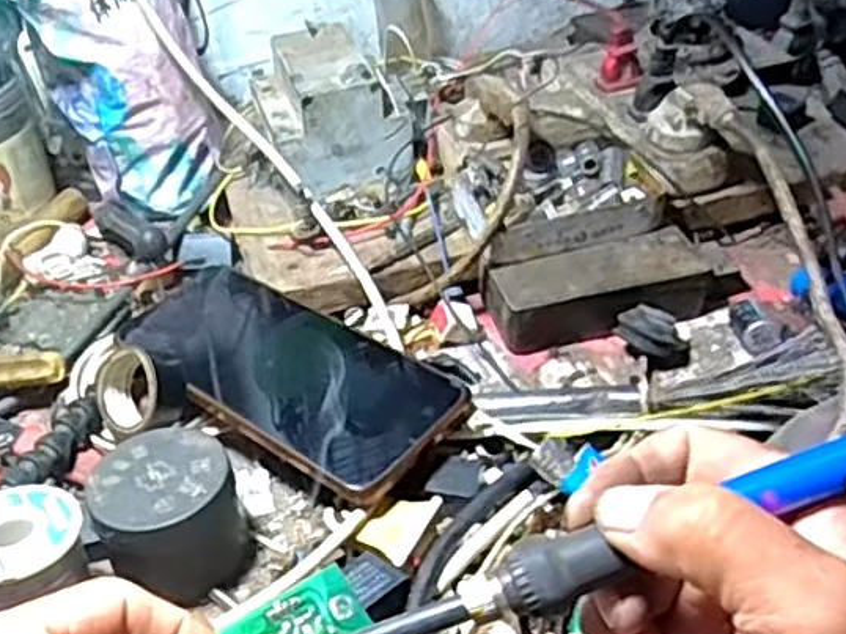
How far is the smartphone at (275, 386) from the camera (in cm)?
42.9
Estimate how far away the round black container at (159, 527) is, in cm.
37.9
